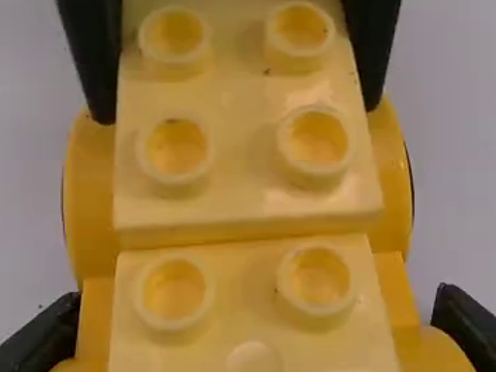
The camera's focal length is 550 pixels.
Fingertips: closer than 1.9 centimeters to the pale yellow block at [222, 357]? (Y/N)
N

